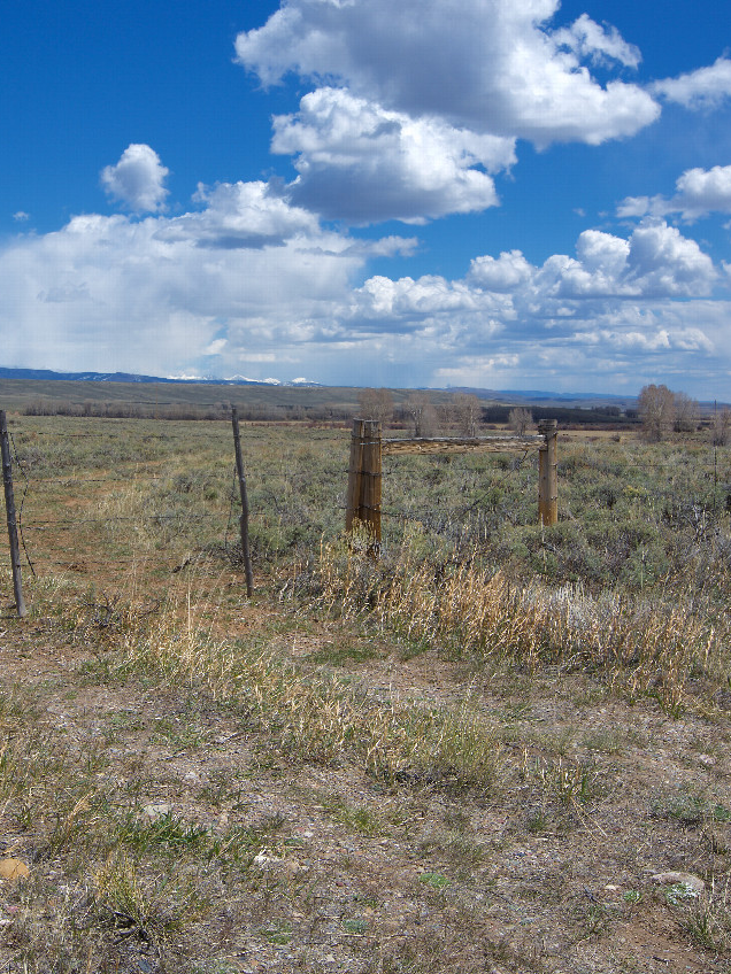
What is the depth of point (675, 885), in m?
3.516
